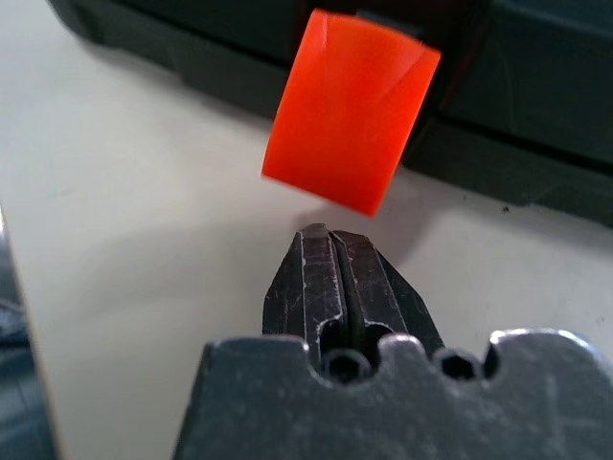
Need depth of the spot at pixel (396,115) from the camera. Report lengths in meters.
0.08 meters

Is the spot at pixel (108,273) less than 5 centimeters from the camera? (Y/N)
N

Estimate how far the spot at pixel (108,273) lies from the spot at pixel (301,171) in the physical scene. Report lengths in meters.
0.07 meters

